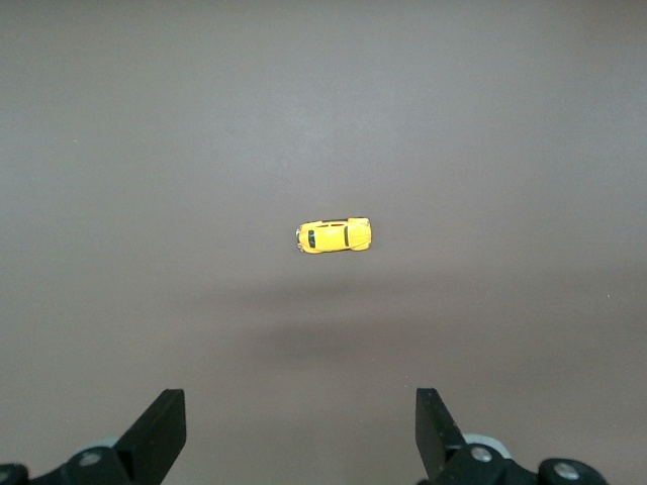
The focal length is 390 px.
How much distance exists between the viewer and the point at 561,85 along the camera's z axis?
1.854 feet

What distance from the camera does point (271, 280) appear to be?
60.1cm

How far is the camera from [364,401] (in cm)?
62.8

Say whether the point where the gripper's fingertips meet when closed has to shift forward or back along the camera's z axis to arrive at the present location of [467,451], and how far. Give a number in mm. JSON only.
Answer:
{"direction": "back", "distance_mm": 57}

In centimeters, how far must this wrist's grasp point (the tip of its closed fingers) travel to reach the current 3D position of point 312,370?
47.5

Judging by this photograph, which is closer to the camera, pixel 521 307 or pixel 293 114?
pixel 293 114

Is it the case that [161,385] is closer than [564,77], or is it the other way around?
[564,77]

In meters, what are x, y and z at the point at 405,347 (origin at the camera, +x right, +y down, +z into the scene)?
(0.125, 0.158, 0.616)

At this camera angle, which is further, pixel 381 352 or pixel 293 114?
pixel 381 352

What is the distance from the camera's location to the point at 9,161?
0.574 metres

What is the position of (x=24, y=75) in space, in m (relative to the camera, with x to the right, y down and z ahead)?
(-0.433, -0.246, 0.558)

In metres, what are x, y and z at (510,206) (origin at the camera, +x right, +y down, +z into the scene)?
(0.276, -0.061, 0.588)

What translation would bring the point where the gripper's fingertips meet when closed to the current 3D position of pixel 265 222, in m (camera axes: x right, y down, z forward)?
(-0.082, -0.098, 0.425)

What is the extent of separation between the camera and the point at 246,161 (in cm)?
57.7

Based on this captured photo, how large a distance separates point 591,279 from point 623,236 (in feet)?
0.259

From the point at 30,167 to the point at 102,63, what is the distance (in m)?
0.188

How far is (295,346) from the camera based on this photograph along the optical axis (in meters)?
0.615

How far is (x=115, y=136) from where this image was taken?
1.873ft

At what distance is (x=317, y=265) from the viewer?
599 millimetres

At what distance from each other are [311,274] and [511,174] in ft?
1.096

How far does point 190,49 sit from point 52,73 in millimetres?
203

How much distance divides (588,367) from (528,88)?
1.465ft

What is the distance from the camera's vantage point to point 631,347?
0.619 meters

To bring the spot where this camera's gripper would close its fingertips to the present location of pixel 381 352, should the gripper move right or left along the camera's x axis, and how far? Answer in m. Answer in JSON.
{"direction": "right", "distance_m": 0.097}

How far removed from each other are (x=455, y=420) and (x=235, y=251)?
0.446 meters
